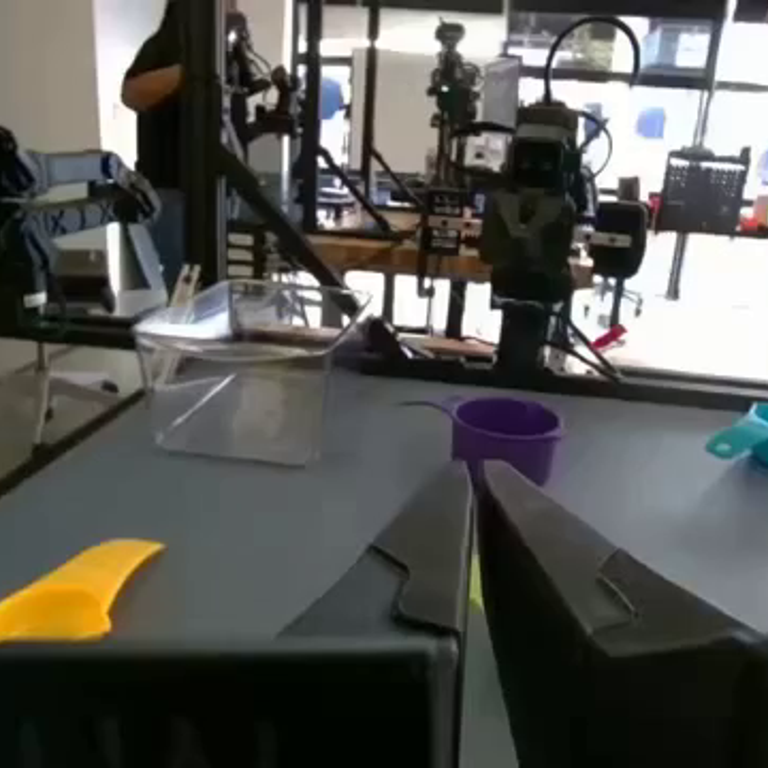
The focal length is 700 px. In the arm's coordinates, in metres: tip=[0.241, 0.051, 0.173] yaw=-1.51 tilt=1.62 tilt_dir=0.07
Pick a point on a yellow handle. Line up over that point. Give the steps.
Yellow handle: at (56, 609)
Going straight down, the gripper lands: below the image
Error right in the image ≈ -0.172 m
Error up in the image ≈ 0.181 m
Image right, in the arm's axes = (cos(yaw), sin(yaw)) = (cos(-1.51), sin(-1.51)) = (0.061, -0.998)
Image up, in the arm's axes = (-sin(yaw), cos(yaw)) = (0.998, 0.061)
Move = error right × image right + error up × image up = -0.172 × (0.061, -0.998) + 0.181 × (0.998, 0.061) = (0.170, 0.183) m
New position = tip + move = (0.241, 0.051) + (0.170, 0.183) = (0.411, 0.234) m
Length of the move = √(0.170² + 0.183²) = 0.250 m
Lined up to begin with (within 0.02 m)? 0.250 ≥ 0.02, so no
